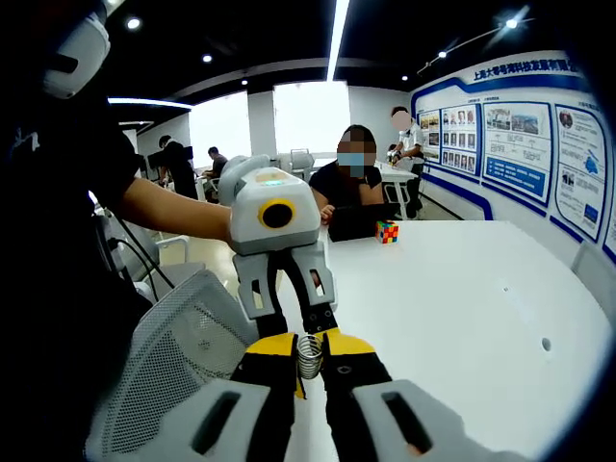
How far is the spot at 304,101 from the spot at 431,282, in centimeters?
Just about 475.9 centimeters.

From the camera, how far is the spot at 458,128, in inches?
About 87.4 inches.

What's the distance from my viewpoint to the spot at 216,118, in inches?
I'd estimate 160.7 inches.

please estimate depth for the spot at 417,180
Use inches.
Approximately 88.1 inches.

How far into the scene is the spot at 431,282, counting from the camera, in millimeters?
About 424 millimeters.

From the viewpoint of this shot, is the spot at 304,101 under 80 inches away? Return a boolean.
False

